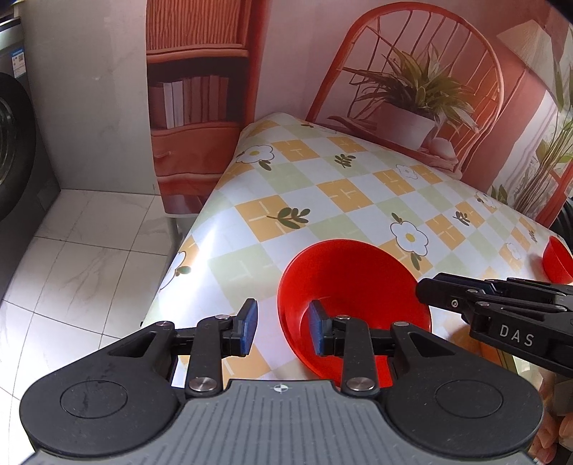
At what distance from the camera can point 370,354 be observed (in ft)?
0.239

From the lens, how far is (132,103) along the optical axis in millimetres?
679

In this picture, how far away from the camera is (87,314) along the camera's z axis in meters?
0.632

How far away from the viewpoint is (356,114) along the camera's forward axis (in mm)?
506

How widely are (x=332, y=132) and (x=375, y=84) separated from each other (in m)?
0.139

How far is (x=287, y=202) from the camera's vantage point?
305 millimetres

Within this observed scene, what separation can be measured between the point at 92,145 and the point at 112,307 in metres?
0.610

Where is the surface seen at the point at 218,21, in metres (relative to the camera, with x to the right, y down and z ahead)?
(-0.107, -0.379, 0.335)

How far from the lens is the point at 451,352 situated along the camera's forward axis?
6.7 cm

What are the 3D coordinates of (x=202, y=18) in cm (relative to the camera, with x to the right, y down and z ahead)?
(-13.5, -38.3, 32.4)

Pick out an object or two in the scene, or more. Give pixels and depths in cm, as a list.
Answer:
- checkered table [322,200]: 31.8 cm
- white tiled floor [90,272]: 72.1 cm
- red bowl [355,286]: 20.5 cm

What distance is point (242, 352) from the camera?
3.81 inches

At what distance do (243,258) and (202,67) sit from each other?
390 mm

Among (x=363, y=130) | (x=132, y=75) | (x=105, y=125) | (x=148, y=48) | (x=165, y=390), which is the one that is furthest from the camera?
(x=105, y=125)

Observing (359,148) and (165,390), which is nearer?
(165,390)

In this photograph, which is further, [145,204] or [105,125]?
[145,204]

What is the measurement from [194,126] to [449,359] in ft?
1.855

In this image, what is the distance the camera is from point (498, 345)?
0.096m
